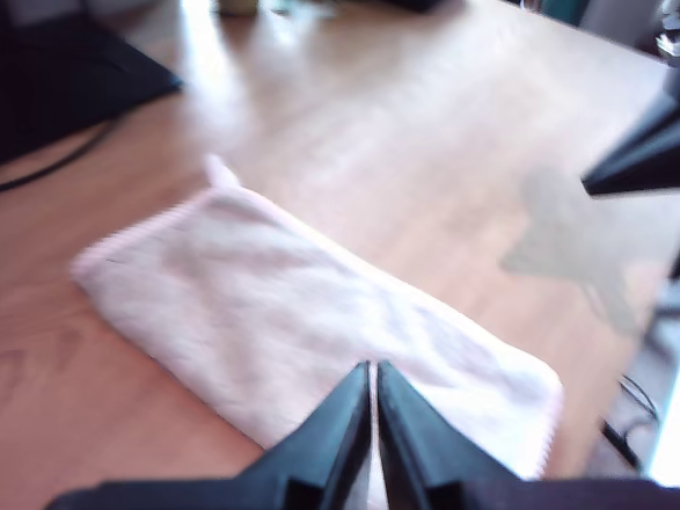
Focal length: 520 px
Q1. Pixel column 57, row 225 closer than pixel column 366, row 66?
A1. Yes.

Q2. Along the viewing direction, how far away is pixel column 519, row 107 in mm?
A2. 537 mm.

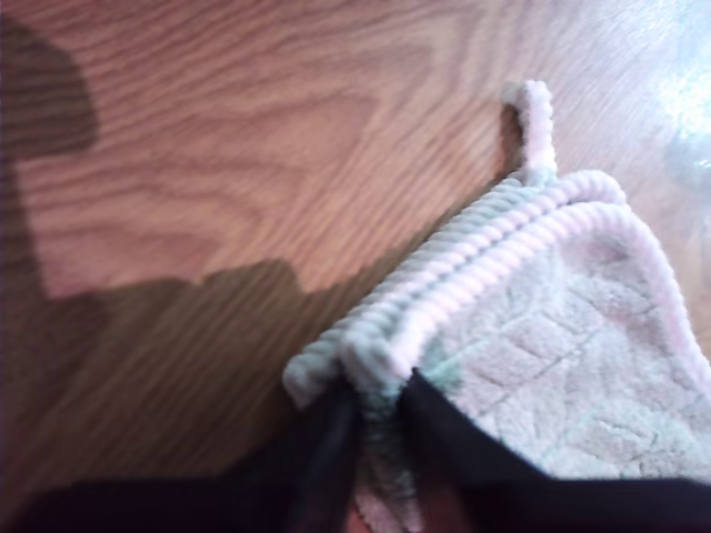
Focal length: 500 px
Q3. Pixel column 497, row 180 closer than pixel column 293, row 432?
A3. No.

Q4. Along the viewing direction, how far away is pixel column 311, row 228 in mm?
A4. 149 mm.

